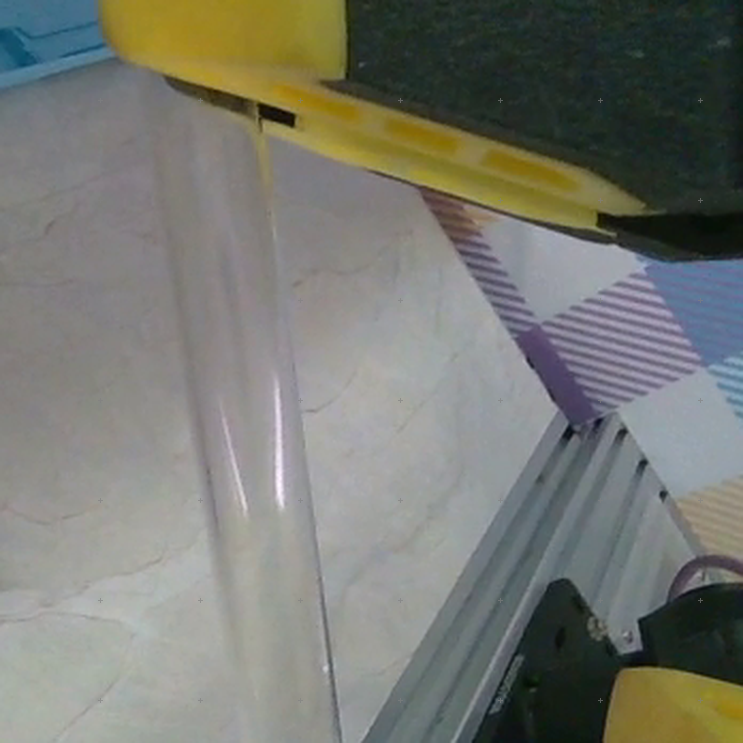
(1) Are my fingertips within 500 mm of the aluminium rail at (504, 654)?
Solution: Yes
